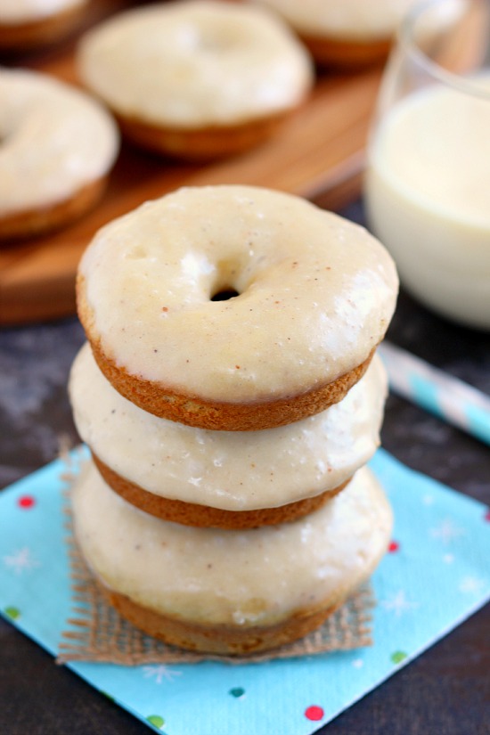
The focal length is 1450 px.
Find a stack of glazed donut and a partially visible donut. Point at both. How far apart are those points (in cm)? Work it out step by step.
Stack of glazed donut: pixel (230, 413), depth ≈ 34.5 cm
Partially visible donut: pixel (230, 567), depth ≈ 38.0 cm
Gap across the image ≈ 4.1 cm
Depth gap = 38.0 − 34.5 = 3.5 cm
Straight-line distance = √(gap across the image² + depth gap²) = √(4.1² + 3.5²) = 5.4 cm
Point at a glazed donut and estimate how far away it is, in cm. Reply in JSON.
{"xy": [224, 457], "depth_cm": 35.9}
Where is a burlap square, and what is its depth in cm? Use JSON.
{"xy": [140, 647], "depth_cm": 39.1}
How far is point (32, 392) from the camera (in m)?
0.487
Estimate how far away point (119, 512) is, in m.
0.393
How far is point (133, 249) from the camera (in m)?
0.364
